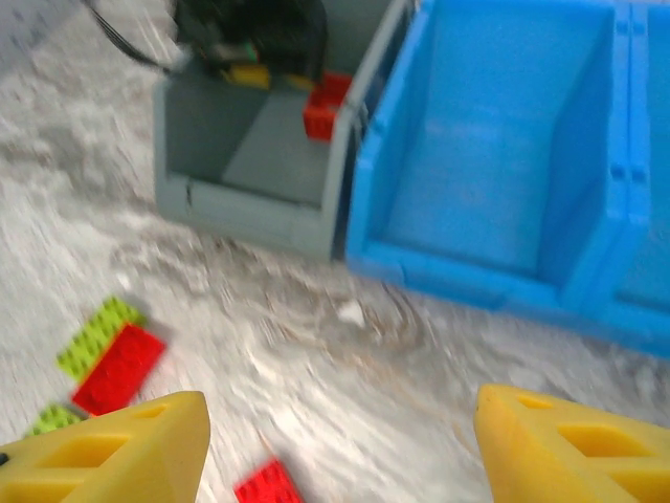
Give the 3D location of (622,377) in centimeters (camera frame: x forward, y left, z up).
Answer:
(28.1, -19.9, -8.7)

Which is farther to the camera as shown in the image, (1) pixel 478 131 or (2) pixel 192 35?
(1) pixel 478 131

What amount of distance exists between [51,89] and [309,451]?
0.512 meters

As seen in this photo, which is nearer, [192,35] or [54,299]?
[192,35]

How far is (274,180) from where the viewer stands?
38.8cm

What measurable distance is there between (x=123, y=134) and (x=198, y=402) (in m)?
0.437

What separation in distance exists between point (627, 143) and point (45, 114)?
1.857 ft

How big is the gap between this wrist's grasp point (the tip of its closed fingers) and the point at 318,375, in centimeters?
21.5

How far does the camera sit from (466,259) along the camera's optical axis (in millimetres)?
332

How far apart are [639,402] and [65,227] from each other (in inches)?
19.40

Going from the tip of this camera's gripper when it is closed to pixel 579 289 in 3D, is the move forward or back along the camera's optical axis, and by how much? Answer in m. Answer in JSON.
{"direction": "forward", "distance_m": 0.150}

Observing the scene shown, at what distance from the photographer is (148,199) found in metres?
0.394

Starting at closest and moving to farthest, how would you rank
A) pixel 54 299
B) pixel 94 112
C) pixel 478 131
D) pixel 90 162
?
pixel 54 299, pixel 478 131, pixel 90 162, pixel 94 112

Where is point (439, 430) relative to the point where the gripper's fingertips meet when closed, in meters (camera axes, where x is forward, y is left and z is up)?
(0.183, -0.069, -0.085)

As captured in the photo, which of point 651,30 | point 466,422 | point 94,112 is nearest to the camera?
point 466,422

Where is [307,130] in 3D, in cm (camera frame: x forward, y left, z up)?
(40.0, 2.9, 11.9)

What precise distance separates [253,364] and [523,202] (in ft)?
0.859

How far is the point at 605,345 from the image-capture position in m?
0.293

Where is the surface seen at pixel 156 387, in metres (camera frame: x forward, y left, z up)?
(0.306, 0.136, -0.102)

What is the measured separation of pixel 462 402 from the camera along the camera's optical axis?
11.14 inches

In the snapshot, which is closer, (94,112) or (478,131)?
(478,131)

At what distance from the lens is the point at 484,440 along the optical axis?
90 millimetres

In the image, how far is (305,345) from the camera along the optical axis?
0.312 m

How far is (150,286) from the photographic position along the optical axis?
0.348m

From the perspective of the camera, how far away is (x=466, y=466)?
0.264 meters

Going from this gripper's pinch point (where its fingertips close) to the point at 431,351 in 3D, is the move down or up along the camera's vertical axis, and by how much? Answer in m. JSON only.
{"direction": "down", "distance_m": 0.038}

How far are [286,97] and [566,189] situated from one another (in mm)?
291
